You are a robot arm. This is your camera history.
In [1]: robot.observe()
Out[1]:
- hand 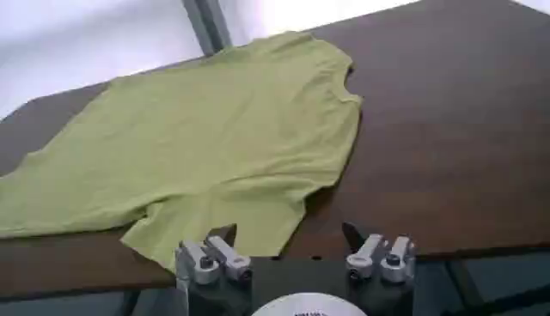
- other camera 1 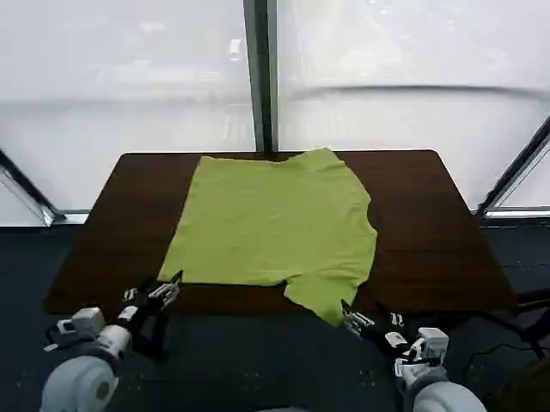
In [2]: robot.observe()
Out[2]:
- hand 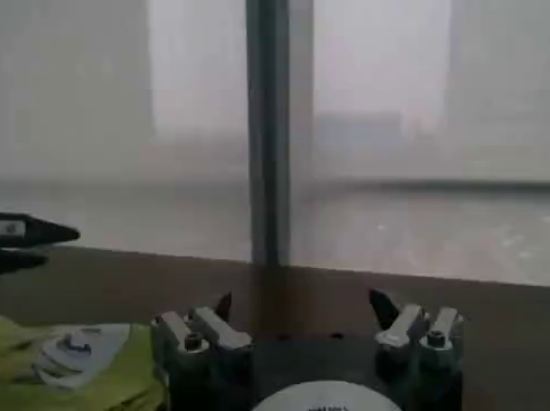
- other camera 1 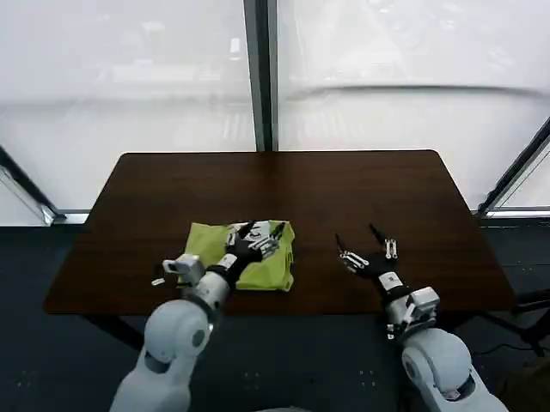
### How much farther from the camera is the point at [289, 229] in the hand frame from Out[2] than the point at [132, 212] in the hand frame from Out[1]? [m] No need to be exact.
0.28 meters.

